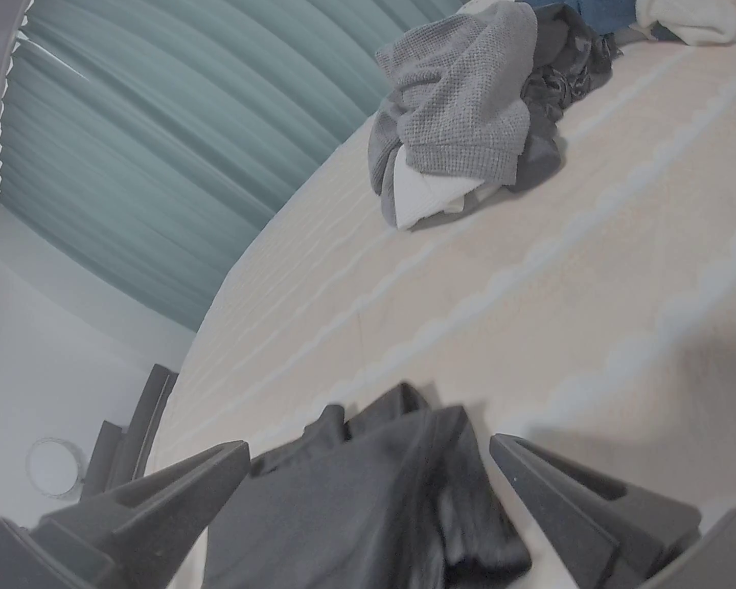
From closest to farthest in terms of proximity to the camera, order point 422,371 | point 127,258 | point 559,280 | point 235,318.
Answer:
point 559,280 < point 422,371 < point 235,318 < point 127,258

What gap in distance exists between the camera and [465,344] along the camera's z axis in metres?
0.15

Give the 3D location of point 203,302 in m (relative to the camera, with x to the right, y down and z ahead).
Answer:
(-1.401, 0.054, 2.036)

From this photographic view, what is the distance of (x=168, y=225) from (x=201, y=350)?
1275 millimetres

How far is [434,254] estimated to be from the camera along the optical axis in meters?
0.21

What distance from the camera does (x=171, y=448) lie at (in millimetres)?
510

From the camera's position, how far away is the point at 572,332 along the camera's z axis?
0.11 m

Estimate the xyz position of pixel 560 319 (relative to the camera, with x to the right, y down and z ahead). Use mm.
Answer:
(95, 11, 113)

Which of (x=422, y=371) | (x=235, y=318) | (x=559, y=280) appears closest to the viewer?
(x=559, y=280)

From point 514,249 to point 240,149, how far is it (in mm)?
1562

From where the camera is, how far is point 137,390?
181.8 centimetres

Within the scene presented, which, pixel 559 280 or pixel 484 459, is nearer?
pixel 484 459

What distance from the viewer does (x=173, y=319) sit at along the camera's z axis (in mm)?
2160

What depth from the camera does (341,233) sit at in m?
0.39

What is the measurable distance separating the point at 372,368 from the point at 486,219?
140 mm

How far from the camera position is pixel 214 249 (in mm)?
1697

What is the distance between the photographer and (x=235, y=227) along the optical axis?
159.4 centimetres

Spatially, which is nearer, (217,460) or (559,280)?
(217,460)

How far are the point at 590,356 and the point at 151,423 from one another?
104.17 inches

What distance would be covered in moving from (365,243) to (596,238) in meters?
0.23

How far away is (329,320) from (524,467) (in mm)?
229

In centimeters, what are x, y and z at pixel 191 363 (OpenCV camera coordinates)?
(-63.2, 24.2, 82.0)

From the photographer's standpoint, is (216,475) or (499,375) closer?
(216,475)
